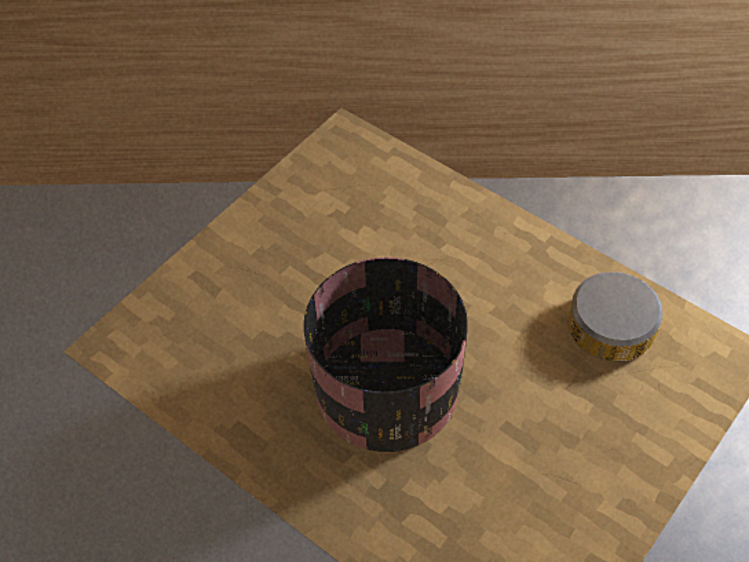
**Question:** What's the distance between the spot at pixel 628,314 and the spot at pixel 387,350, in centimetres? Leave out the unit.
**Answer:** 22.7

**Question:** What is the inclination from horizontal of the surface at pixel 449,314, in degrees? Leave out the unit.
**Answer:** 89

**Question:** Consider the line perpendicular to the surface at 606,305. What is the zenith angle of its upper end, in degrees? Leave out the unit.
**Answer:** 0

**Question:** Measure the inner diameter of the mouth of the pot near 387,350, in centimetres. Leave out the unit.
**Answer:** 13.3

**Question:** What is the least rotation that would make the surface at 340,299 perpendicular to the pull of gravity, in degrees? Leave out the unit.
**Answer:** 89

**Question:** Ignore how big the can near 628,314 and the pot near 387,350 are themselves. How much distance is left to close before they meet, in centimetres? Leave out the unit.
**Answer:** 11.7

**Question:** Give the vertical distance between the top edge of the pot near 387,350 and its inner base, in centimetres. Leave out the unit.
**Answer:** 10.7

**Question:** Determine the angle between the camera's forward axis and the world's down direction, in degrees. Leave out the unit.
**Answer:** 37

